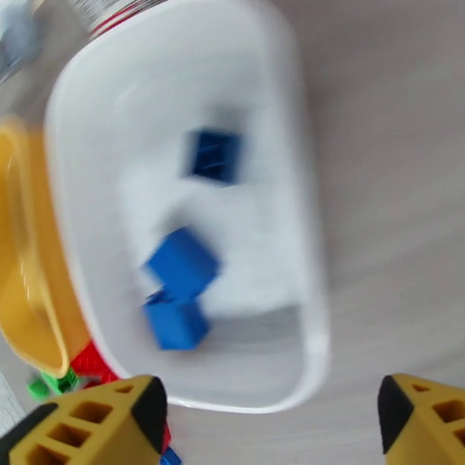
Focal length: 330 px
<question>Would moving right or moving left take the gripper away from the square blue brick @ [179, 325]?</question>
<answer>right</answer>
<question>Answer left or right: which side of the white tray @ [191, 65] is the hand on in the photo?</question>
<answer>right</answer>
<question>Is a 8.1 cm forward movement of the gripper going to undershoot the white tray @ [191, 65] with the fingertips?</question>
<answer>yes</answer>
